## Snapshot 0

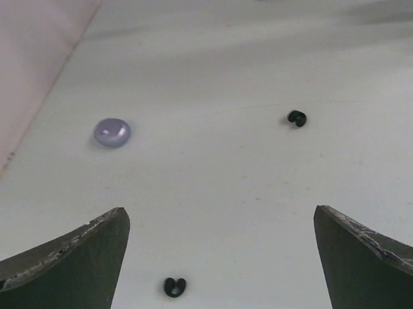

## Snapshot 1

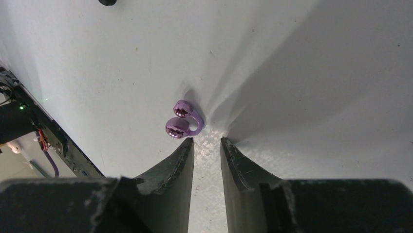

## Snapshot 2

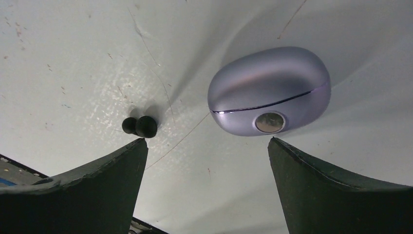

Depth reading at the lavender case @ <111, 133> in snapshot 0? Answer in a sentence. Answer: That's 51.7 cm.
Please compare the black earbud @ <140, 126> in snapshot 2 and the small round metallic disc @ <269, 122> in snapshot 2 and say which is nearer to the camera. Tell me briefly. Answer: The small round metallic disc, I think.
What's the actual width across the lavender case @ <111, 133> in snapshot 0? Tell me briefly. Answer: Just about 6.2 cm.
